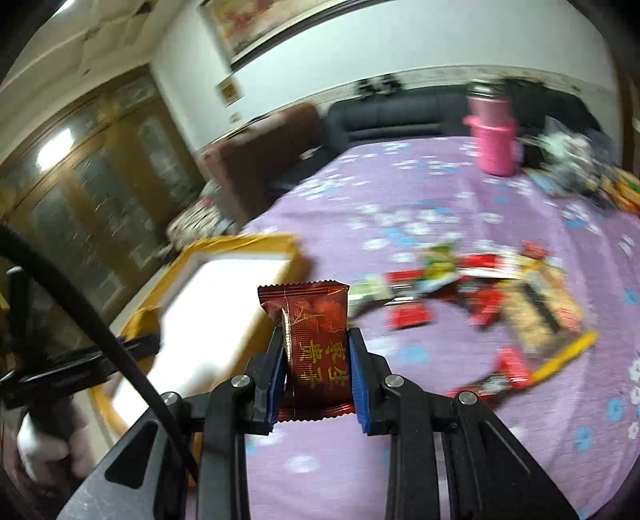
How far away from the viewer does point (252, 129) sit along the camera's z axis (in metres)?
1.231

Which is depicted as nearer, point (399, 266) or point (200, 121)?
point (399, 266)

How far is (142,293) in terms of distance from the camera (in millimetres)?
2277

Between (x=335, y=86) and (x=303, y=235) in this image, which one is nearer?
(x=303, y=235)

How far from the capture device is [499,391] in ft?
0.413

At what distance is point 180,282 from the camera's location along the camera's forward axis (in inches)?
14.68

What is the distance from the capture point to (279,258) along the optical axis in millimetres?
342

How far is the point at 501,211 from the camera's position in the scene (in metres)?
0.260

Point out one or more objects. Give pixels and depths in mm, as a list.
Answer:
- dark red packet (314, 352): 101 mm

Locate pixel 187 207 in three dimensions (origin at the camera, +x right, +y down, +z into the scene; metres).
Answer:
(-1.688, -0.826, 2.811)

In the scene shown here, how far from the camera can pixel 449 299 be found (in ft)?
0.686

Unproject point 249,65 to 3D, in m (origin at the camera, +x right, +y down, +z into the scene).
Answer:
(-0.597, -1.789, 1.536)

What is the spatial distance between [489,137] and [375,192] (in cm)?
23.7

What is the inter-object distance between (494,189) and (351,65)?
61.51 inches

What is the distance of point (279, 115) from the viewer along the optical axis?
1367 mm

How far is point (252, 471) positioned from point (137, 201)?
3.110 metres

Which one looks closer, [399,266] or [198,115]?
[399,266]

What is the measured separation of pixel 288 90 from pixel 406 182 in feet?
5.930
